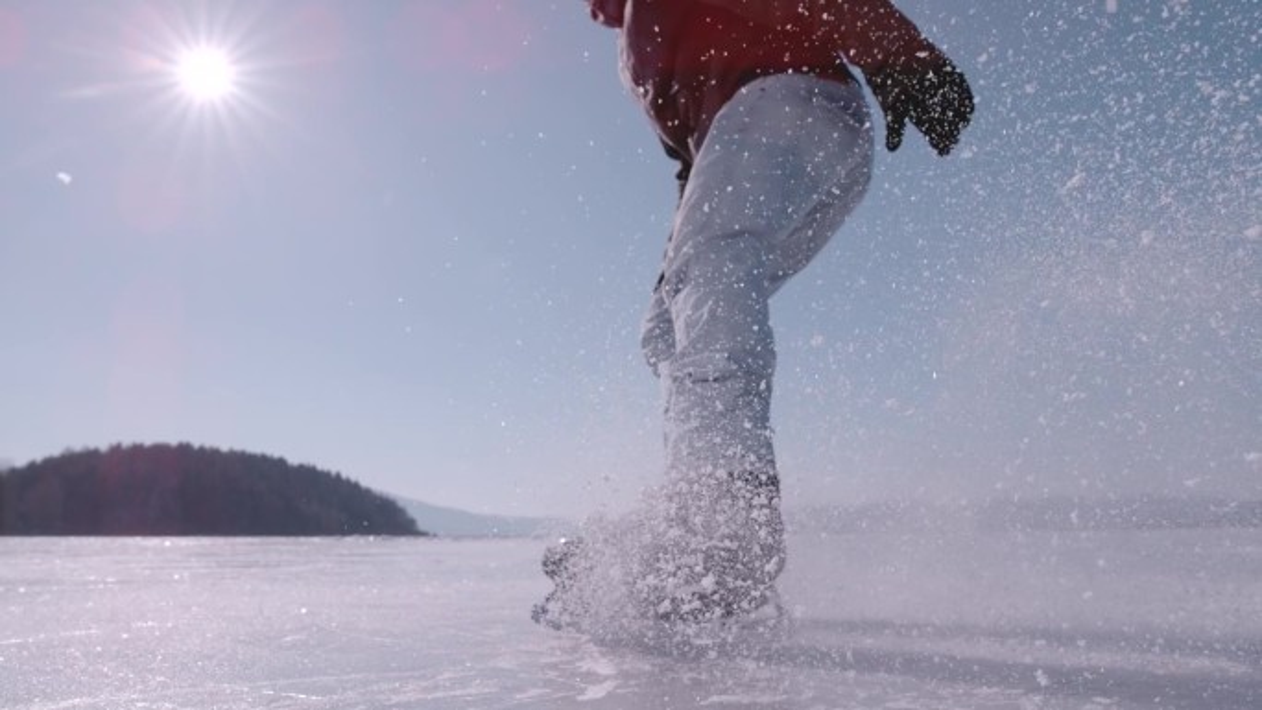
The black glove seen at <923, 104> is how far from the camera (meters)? 2.101 meters.
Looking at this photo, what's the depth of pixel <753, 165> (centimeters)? 206.1 centimeters.
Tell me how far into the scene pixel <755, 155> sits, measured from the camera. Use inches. 81.4 inches.
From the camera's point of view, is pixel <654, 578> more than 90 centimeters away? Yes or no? Yes.
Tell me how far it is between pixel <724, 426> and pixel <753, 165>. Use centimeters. 45.7 centimeters.
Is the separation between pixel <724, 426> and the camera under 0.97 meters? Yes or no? No.
